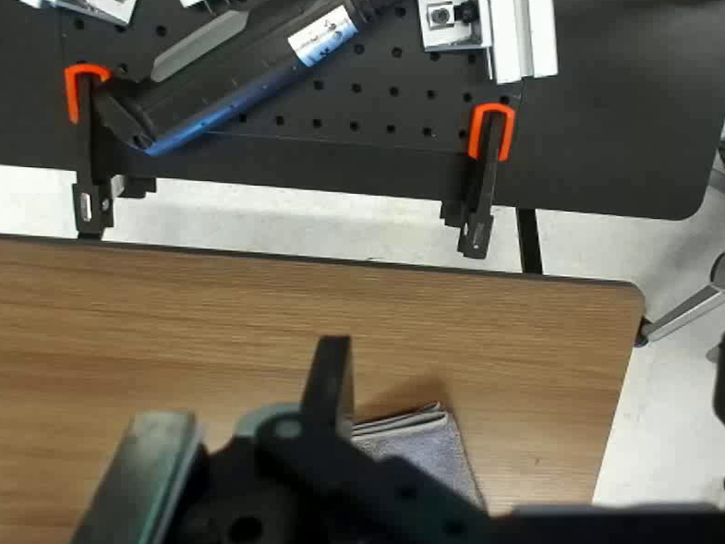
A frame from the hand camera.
How far apart are the spot at x=53, y=40 and the spot at x=439, y=339 in real space, point to point in cm? Number only. 39.4
I want to know how far the spot at x=220, y=138 is from the camera. (Unit: cm) Number only. 56.2
Can you see the black perforated bench? Yes or no? yes
